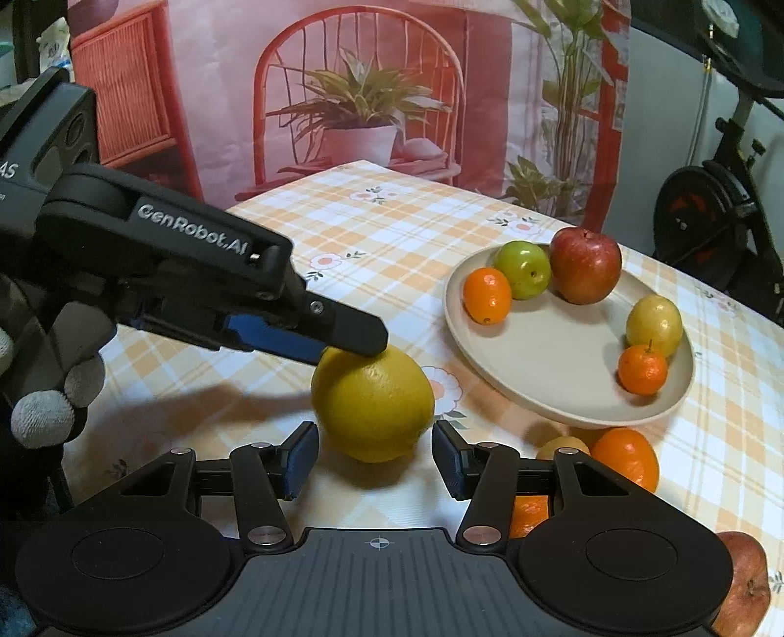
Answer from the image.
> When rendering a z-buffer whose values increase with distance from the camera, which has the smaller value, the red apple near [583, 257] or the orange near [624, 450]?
the orange
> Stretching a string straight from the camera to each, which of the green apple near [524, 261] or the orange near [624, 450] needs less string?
the orange
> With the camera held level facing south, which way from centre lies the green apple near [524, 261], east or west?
west
